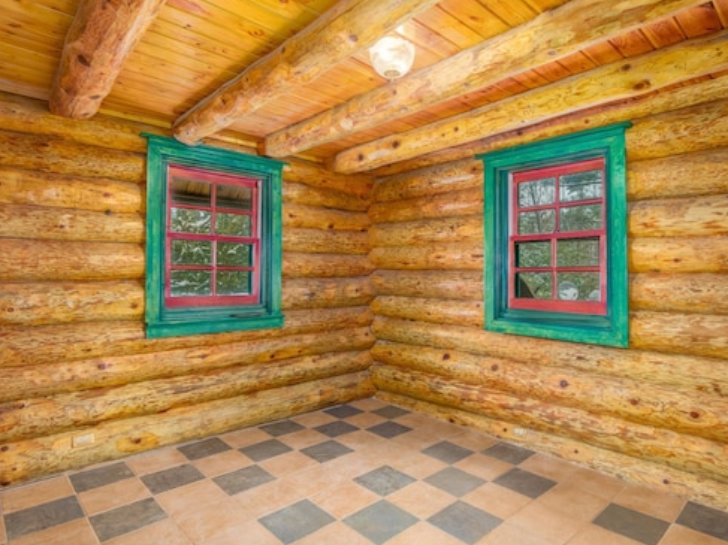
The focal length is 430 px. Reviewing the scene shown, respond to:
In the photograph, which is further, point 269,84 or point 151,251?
point 151,251

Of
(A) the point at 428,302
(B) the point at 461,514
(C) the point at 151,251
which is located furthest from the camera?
(A) the point at 428,302

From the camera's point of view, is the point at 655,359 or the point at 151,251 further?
the point at 151,251

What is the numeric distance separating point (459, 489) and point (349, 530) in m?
1.00

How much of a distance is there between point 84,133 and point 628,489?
18.3ft

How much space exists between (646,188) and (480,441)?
2847 millimetres

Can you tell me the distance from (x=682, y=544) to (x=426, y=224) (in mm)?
3809

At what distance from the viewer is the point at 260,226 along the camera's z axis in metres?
5.20

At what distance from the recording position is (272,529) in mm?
2902

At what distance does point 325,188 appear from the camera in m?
5.67

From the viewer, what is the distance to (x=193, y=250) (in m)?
8.31

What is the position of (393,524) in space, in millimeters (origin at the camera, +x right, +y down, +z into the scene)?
(215, 1744, 2893)

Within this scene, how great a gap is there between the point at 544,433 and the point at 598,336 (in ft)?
3.66

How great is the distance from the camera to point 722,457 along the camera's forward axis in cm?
287

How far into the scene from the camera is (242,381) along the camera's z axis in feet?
16.0

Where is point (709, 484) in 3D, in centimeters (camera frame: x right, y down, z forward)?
(260, 159, 294)

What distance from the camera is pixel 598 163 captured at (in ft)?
12.5

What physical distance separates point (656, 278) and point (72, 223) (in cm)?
500

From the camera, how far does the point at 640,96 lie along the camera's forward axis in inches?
132

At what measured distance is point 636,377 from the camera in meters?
3.35

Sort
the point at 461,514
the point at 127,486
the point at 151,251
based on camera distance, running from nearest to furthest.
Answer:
the point at 461,514 → the point at 127,486 → the point at 151,251

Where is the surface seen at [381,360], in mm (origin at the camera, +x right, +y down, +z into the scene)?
(267, 1214, 5848)

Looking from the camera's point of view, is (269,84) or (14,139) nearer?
(269,84)
